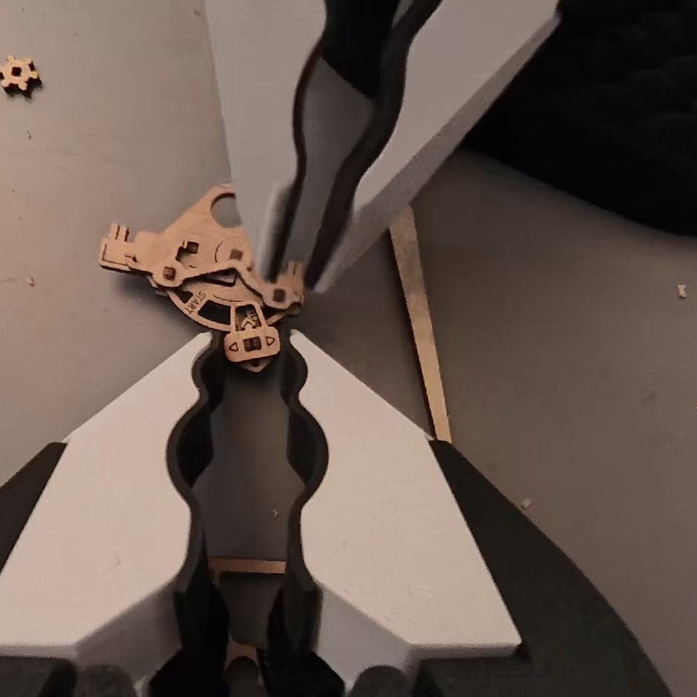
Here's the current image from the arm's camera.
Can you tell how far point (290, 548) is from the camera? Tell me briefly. 7.4 cm or so.
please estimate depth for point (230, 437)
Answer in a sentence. The camera is 14.7 cm from point (230, 437).
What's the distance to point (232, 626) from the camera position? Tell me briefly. 13.5 cm from the camera.
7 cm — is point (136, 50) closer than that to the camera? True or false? false
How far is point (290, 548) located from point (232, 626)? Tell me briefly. Approximately 8.0 cm.
